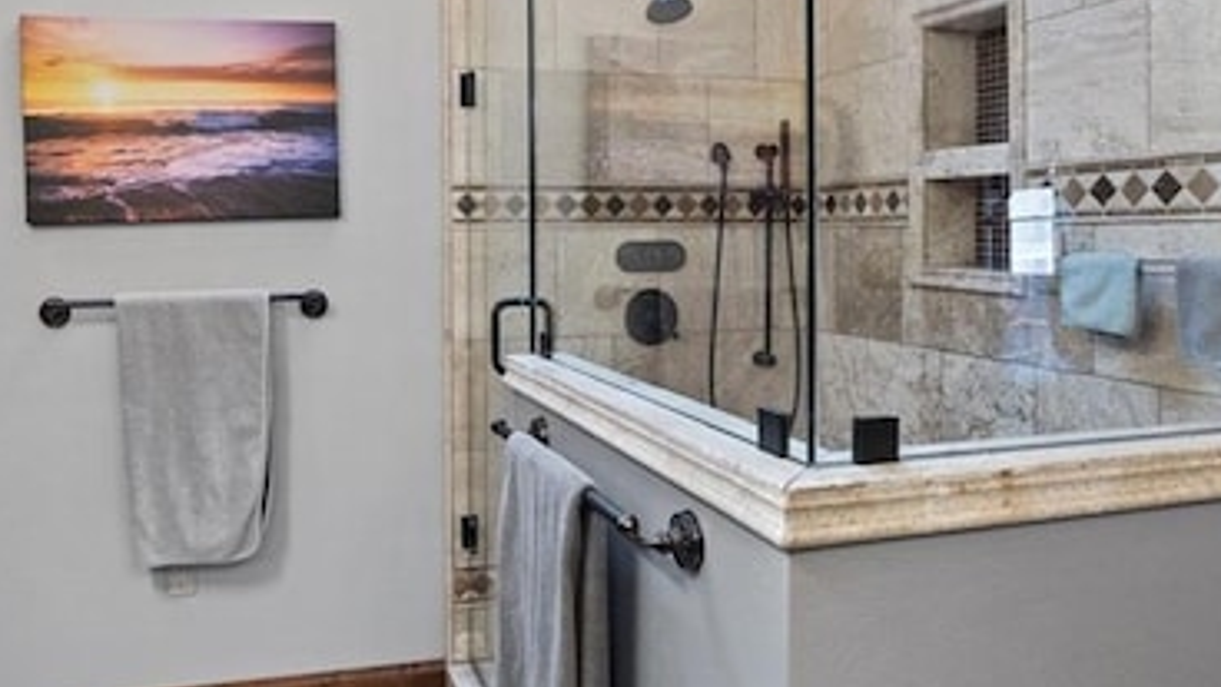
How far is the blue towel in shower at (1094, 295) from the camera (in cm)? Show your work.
Edge pixels: (1099, 251), (1100, 336)
Real size ≈ 16.4 cm
Size in the image = √((1100 − 1099)² + (336 − 251)²) = 85 px
Focal length ≈ 1000 px
Distance = focal length × real size ÷ size in the image = 1000 × 16.4 ÷ 85 = 192.9 cm
